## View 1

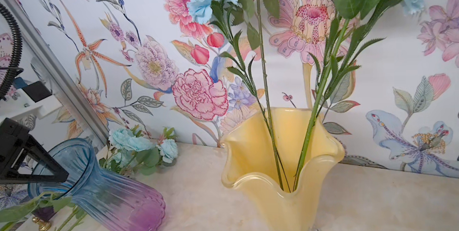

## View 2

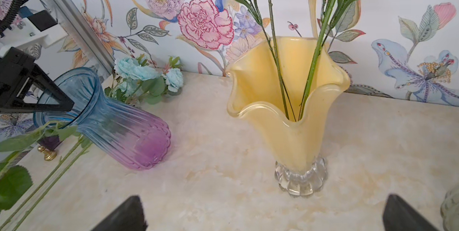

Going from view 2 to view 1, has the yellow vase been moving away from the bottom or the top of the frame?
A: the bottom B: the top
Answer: B
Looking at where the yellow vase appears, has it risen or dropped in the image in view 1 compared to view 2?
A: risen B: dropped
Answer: B
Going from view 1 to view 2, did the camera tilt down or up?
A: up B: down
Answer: B
